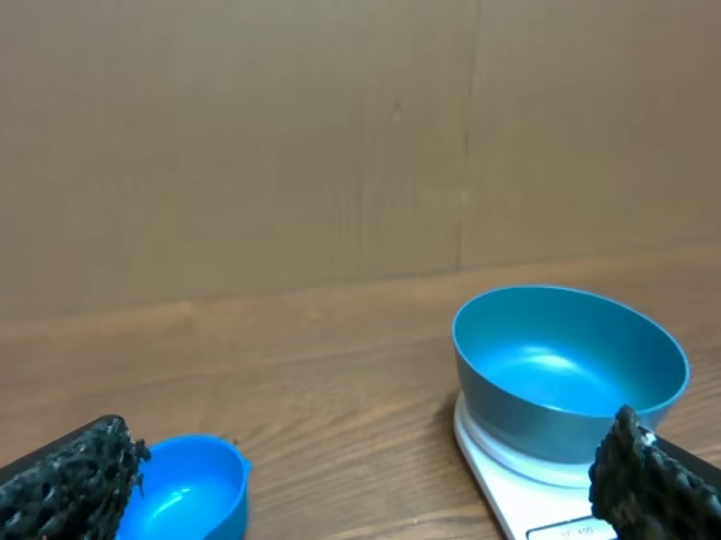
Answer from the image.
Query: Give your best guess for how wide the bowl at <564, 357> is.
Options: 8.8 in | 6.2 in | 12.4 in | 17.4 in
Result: 6.2 in
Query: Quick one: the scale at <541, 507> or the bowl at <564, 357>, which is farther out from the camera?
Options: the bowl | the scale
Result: the bowl
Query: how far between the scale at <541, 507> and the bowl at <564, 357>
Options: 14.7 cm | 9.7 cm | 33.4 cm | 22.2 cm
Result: 14.7 cm
